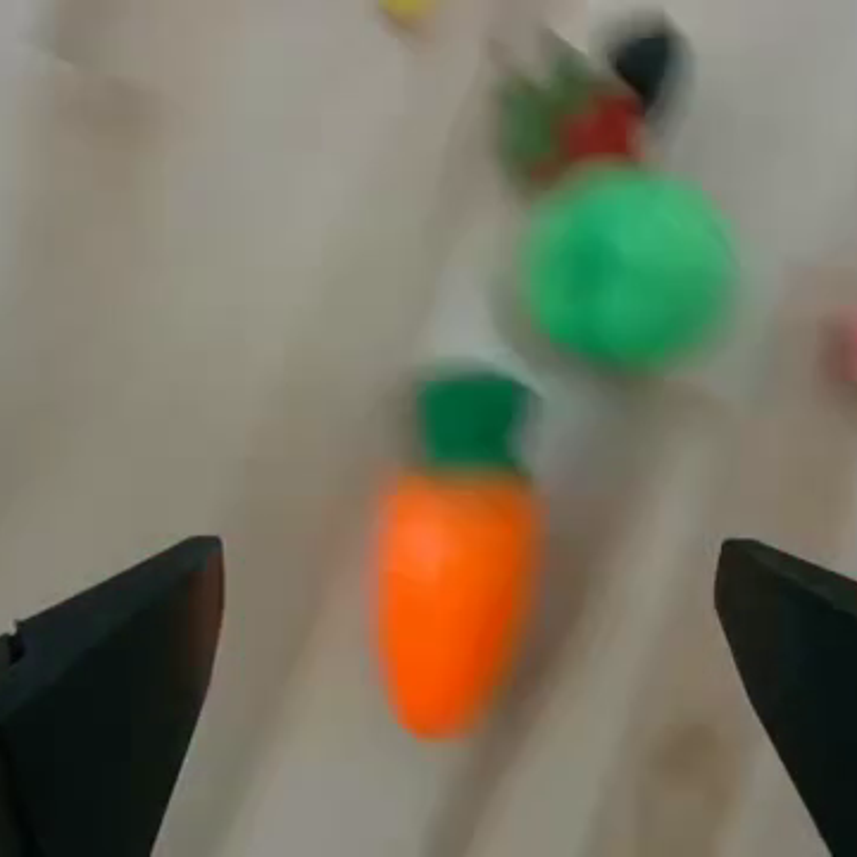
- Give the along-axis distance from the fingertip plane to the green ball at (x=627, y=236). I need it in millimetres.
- 94 mm.
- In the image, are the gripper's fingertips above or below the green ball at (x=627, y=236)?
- Below.
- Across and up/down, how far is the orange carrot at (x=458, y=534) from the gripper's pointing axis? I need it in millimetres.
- 2 mm right / 29 mm down.
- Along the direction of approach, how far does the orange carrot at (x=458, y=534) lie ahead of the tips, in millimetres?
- 68 mm.
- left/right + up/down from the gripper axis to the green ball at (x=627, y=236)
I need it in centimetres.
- 4.3 cm right / 3.7 cm up.
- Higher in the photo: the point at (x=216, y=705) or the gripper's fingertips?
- The gripper's fingertips.
